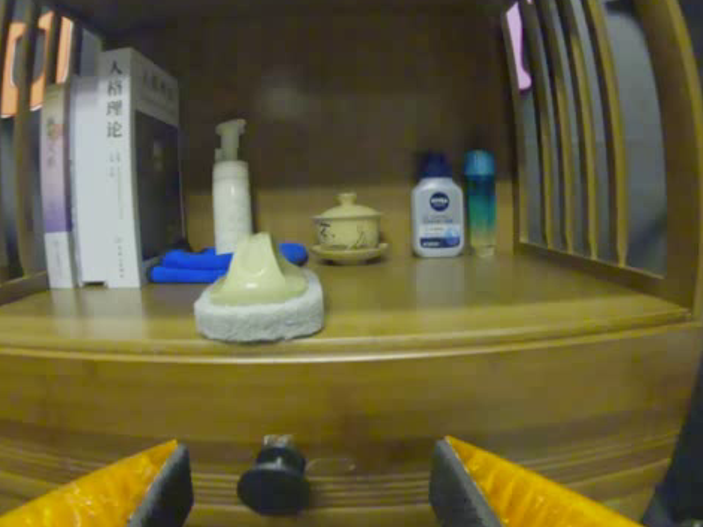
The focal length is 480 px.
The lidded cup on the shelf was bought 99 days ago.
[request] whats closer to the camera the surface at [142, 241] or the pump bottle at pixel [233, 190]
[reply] the surface at [142, 241]
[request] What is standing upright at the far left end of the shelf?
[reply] A few books
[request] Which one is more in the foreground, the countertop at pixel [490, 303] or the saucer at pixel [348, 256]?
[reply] the countertop
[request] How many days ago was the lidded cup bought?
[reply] The lidded cup was bought 99 days ago.
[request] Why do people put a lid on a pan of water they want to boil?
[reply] A lid keeps the heat in, so the water boils sooner.
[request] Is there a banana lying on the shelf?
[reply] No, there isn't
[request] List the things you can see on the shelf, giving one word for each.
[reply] Books, bottles, cloth, brush, teacup, saucer
